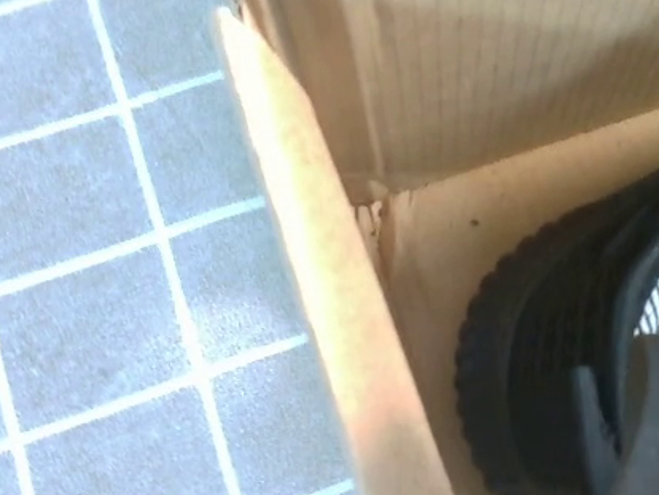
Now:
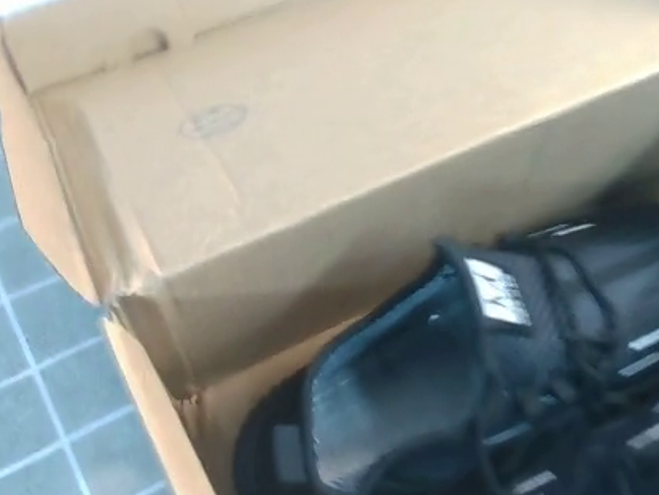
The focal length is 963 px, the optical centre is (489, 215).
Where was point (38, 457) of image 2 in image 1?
[118, 255]
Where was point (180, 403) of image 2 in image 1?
[356, 211]
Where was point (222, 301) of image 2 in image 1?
[468, 27]
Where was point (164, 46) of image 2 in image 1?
out of view
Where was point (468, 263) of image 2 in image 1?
out of view
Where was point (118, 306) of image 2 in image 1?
out of view
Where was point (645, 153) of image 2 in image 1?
out of view
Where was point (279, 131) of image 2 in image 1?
out of view
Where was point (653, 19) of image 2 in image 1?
out of view
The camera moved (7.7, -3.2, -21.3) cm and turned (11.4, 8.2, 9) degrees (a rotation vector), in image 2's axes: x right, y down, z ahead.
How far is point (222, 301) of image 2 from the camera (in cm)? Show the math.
Match in image 1: (468, 27)
Lens distortion: small
Without the rotation = (468, 27) rotated by (-11.4, -8.2, -9) degrees = (316, 236)
Shift in x = 316 - 222 = 94 px
Pixels from centre = 316 - 489 = -173 px
Depth = (focal length · move right - pixels from centre · move ahead) / shift = (963 · 7.7 - (-173) · (-21.3)) / 94 = (7415.1 - 3684.9) / 94 = 3730.2 / 94 = 39.7 cm
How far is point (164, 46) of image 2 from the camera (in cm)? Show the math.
Match in image 1: out of view, so can't triangulate
Depth ≈ 51.8 cm
